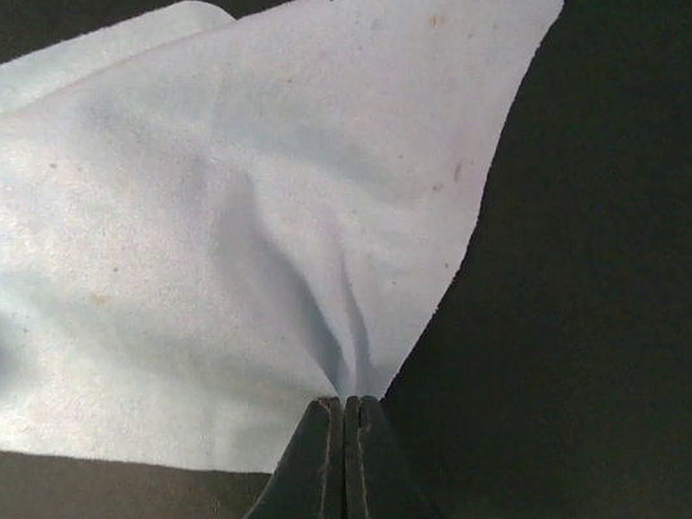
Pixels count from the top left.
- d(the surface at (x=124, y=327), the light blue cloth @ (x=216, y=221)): 2.8cm
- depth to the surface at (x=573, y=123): 9.9cm
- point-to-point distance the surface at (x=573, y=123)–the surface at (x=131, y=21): 8.9cm
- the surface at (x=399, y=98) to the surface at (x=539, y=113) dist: 2.8cm
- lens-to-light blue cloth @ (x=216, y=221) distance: 9.6cm
